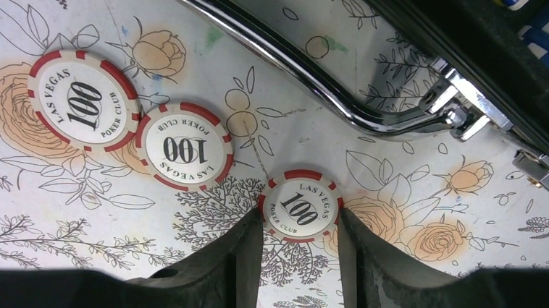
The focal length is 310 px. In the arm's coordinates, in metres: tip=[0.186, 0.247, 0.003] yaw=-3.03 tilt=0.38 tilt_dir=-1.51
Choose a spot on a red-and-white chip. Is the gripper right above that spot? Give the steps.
Red-and-white chip: at (82, 94)
Going straight down, the gripper lands at: (300, 214)
Error right in the image ≈ -0.081 m
Error up in the image ≈ 0.060 m
Image right, in the arm's axes = (cos(yaw), sin(yaw)) = (cos(-3.03), sin(-3.03)) = (-0.994, -0.111)
Image up, in the arm's axes = (-sin(yaw), cos(yaw)) = (0.111, -0.994)
Move = error right × image right + error up × image up = -0.081 × (-0.994, -0.111) + 0.060 × (0.111, -0.994) = (0.087, -0.051) m
New position = tip + move = (0.186, 0.247) + (0.087, -0.051) = (0.273, 0.196) m
Distance to move = √(0.087² + (-0.051)²) = 0.101 m
Lined up (within 0.02 m)? 0.101 ≥ 0.02, so no
